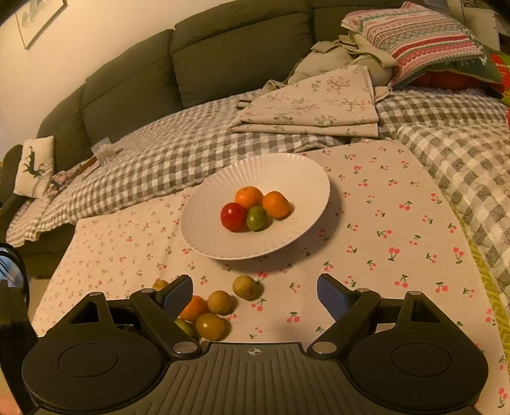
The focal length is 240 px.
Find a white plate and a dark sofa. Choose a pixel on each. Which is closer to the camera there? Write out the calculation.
White plate: pixel (296, 172), depth ≈ 35.1 cm
Dark sofa: pixel (223, 48), depth ≈ 73.7 cm
Compare the depths: 35.1 < 73.7
Answer: white plate
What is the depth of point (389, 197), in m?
0.276
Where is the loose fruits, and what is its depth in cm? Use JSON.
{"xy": [210, 326], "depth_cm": 22.5}
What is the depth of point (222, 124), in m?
0.545
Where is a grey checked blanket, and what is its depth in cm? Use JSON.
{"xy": [178, 150], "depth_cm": 50.0}
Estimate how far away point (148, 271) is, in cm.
33.7
